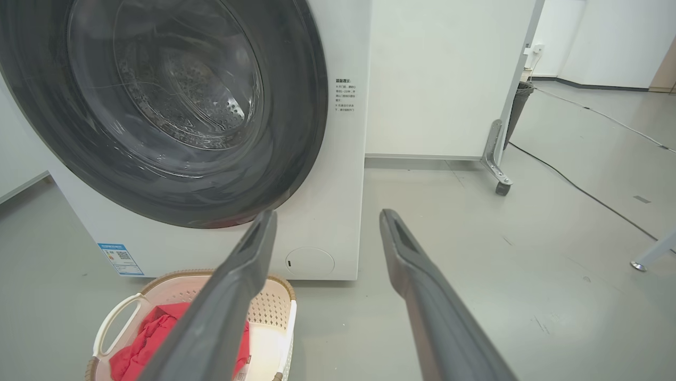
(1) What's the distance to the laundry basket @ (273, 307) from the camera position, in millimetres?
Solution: 505 millimetres.
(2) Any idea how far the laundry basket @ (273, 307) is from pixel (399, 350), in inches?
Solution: 10.5 inches.
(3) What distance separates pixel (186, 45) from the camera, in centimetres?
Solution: 42.4 centimetres.
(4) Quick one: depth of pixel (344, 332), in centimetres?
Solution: 53.3 centimetres.
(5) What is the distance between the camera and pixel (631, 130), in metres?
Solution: 1.582 metres.
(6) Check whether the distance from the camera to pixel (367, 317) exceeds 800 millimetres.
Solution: No.
